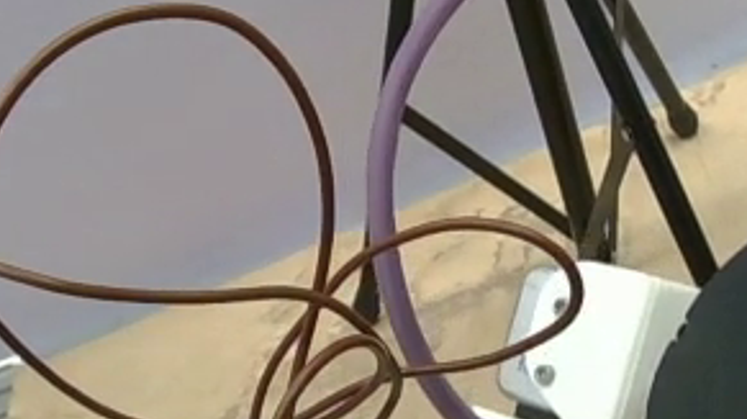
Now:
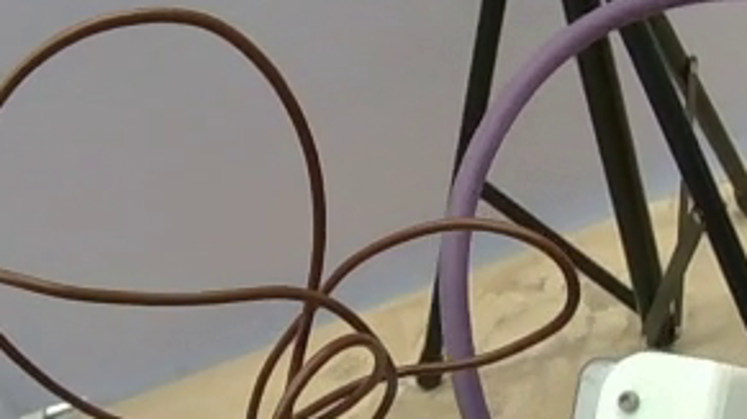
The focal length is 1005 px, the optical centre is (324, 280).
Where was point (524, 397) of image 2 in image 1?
[463, 328]
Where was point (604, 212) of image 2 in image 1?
[536, 139]
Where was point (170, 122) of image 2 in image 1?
[89, 64]
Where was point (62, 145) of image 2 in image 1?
out of view
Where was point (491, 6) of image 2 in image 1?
out of view
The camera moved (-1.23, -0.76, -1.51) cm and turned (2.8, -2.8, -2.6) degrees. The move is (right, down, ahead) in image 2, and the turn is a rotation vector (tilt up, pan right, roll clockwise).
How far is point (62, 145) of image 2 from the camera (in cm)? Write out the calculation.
In image 1: out of view, so can't triangulate
Depth by eye ≈ 72.2 cm
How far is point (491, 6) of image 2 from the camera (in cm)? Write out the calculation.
In image 1: out of view, so can't triangulate
Depth by eye ≈ 49.7 cm
